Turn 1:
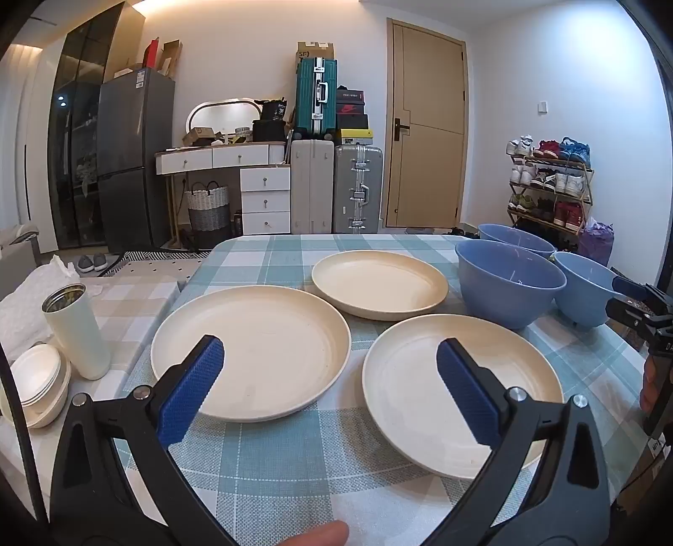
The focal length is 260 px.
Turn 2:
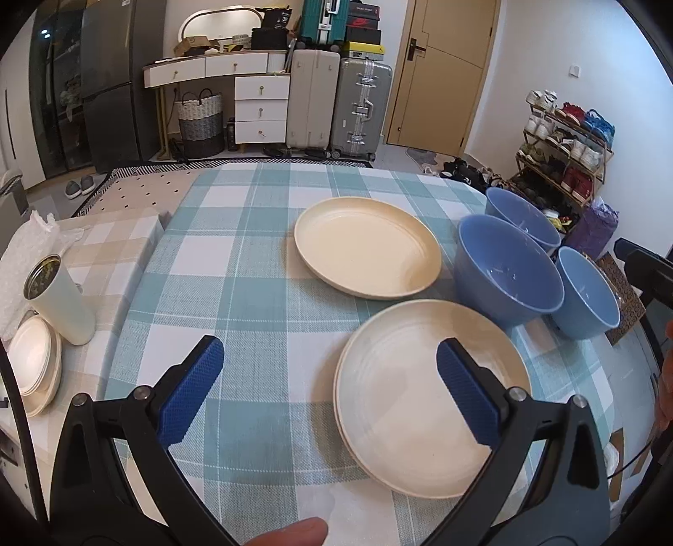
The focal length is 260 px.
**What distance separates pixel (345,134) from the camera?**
approximately 175 centimetres

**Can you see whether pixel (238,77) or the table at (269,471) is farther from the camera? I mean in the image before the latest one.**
pixel (238,77)

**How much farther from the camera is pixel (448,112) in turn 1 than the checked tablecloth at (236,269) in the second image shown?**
195 centimetres

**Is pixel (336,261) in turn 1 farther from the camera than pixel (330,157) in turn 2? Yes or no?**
no

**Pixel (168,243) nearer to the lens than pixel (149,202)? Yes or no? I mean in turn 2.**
yes

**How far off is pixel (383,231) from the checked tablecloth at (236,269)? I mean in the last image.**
approximately 24 centimetres

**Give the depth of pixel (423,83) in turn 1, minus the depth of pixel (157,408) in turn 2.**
207 centimetres

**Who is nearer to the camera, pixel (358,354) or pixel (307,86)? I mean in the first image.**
pixel (358,354)

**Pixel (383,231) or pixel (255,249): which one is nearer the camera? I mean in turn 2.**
pixel (255,249)

